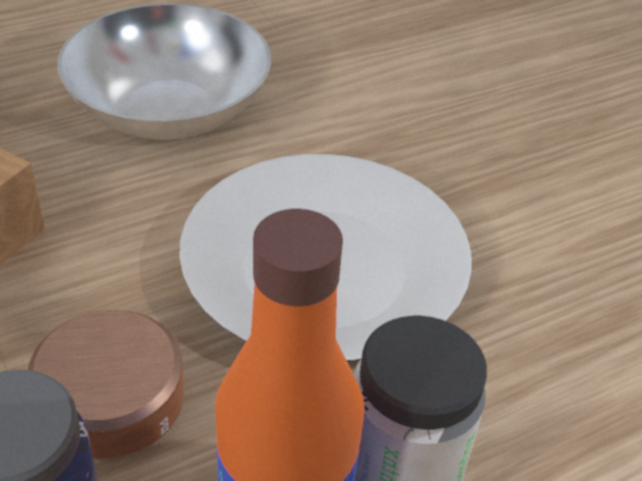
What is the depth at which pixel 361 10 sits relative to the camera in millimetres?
863

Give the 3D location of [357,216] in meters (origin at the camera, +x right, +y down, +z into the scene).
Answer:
(0.026, -0.017, 0.651)

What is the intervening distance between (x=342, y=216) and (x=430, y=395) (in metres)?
0.271

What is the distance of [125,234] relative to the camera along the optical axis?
24.88 inches

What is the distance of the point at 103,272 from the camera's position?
1.988 feet

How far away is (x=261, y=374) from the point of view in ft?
1.102

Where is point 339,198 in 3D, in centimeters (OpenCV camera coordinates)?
(1.3, -3.0, 65.8)

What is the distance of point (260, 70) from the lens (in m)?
0.722

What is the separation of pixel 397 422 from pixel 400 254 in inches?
9.42

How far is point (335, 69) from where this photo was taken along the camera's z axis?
0.790 meters

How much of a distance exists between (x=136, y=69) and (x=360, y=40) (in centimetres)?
20.3

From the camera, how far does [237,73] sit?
0.749m

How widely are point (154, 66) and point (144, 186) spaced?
0.471 ft

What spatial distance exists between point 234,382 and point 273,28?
54.1 centimetres

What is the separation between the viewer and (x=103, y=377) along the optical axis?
502mm

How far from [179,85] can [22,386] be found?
0.417m

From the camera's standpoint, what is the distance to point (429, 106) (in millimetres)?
758

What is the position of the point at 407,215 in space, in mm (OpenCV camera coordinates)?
(60, -17, 642)
